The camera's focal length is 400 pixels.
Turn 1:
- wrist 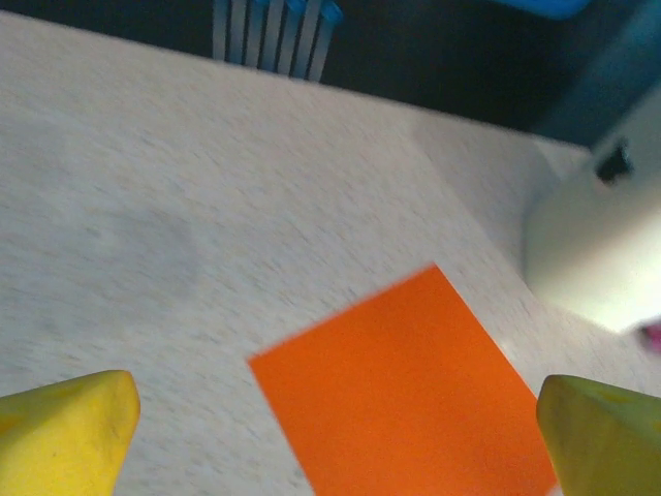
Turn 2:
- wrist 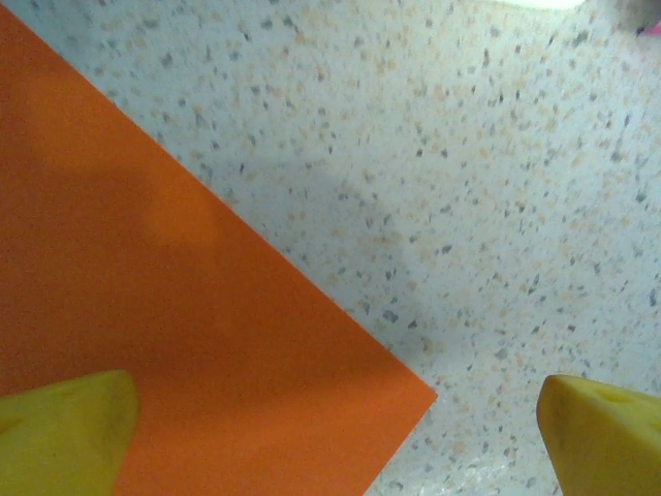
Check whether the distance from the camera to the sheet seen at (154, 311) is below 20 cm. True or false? true
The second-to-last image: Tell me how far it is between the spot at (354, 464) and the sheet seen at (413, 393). approximately 7.0 cm
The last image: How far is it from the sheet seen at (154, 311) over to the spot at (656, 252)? approximately 17.1 cm
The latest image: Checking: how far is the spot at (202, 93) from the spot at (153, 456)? approximately 10.5 cm
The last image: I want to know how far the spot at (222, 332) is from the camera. approximately 11.7 cm
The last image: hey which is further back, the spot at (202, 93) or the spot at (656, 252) the spot at (656, 252)
